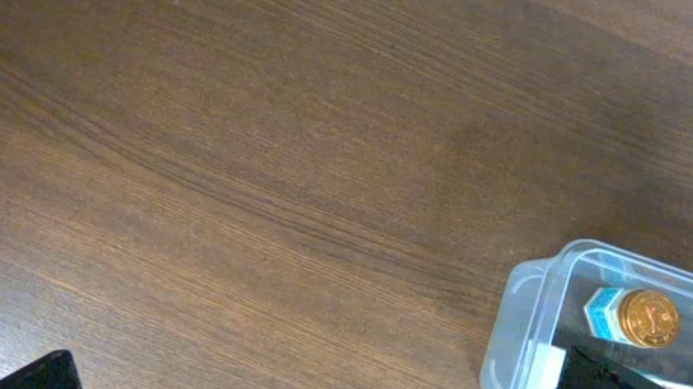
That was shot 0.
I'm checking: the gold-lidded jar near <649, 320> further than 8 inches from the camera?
Yes
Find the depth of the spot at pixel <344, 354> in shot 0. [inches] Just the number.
15.0
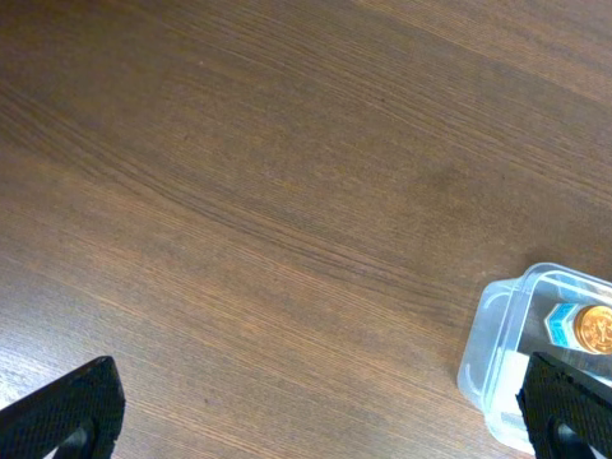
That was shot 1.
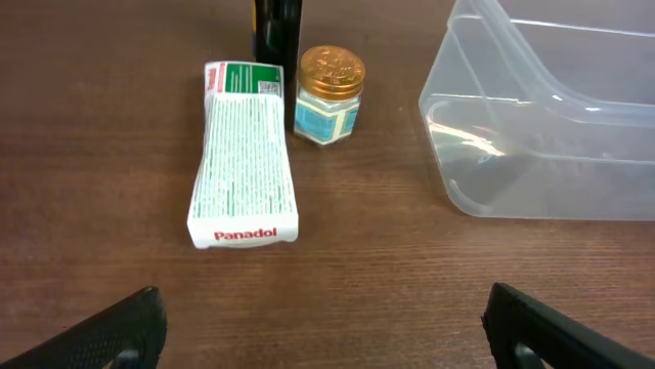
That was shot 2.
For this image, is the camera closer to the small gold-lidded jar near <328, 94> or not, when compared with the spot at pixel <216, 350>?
No
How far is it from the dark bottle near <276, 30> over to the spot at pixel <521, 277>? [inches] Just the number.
8.4
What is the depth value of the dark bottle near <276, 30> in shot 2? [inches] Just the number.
8.5
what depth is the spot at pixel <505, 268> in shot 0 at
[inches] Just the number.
15.9
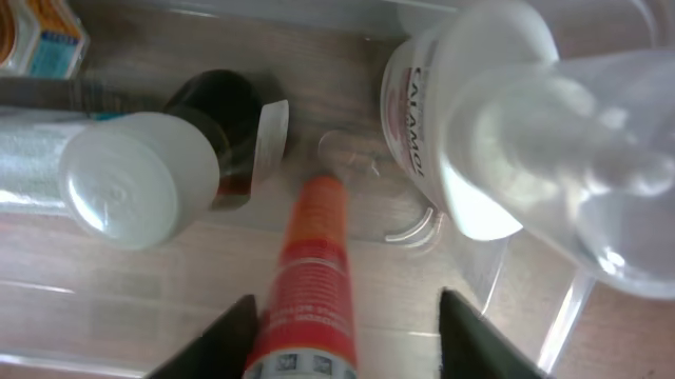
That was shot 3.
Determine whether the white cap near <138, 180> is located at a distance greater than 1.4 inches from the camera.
Yes
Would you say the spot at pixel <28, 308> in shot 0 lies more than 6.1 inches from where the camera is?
Yes
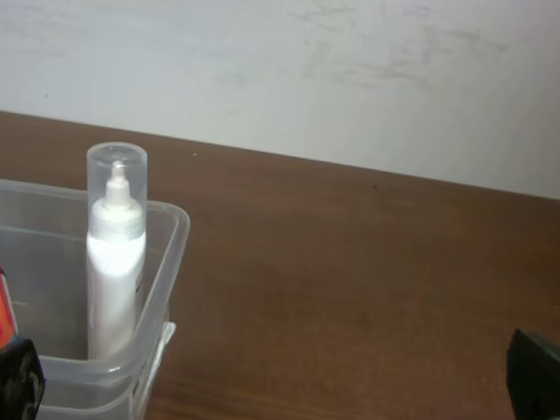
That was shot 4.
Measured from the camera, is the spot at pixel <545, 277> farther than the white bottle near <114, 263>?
Yes
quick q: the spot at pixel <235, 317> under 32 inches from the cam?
Yes
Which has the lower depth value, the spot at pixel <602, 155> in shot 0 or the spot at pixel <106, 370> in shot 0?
spot at pixel <106, 370> in shot 0
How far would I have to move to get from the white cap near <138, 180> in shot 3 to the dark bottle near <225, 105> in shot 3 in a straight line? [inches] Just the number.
1.7
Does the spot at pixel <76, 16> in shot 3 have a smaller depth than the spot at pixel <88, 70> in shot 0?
Yes
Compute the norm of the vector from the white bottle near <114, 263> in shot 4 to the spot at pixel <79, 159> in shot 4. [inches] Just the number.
14.1
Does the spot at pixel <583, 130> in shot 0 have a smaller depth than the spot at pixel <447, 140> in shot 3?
No
